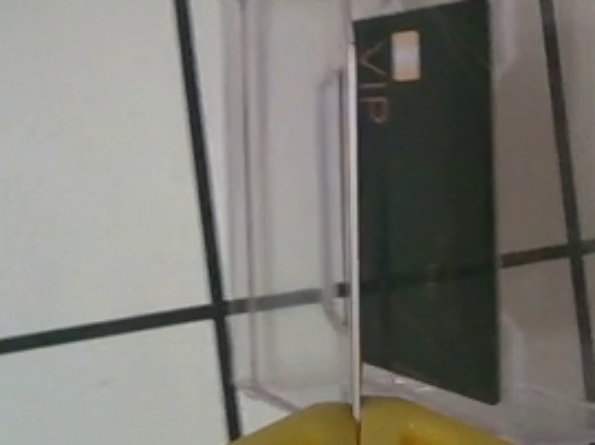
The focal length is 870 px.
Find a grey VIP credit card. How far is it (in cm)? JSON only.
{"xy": [430, 327], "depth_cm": 19.0}
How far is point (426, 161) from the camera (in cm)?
19.1
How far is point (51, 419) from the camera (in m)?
0.211
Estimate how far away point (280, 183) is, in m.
0.224
